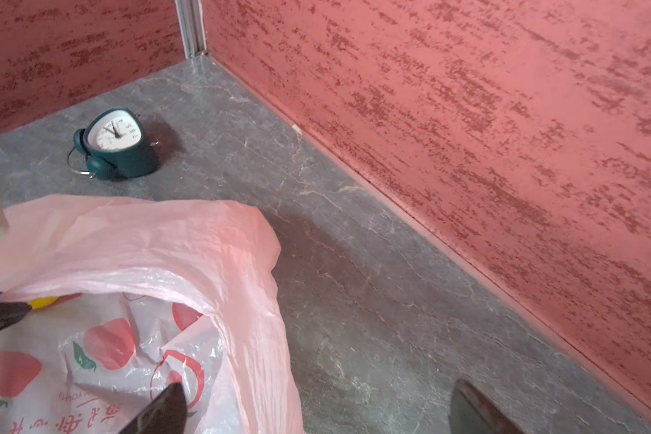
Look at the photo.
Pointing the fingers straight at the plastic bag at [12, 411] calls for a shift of 283 mm to the left and 185 mm down.
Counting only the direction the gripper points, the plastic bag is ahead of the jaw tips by 124 mm.
